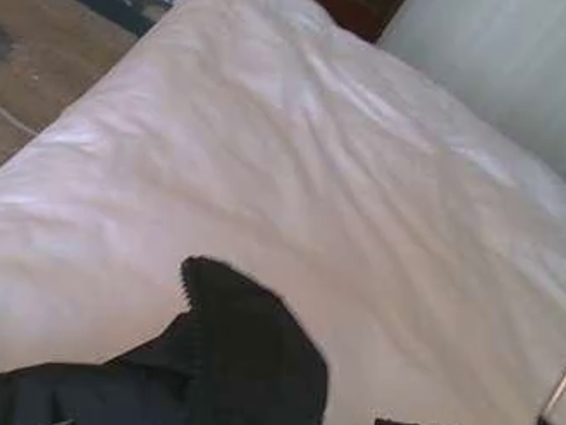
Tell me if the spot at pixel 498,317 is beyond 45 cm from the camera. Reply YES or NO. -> YES
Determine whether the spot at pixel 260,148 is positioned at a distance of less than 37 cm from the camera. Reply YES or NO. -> NO
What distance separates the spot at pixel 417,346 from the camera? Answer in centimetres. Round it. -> about 59 cm
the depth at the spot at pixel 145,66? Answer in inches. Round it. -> about 30 in
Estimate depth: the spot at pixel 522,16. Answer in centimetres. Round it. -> about 328 cm
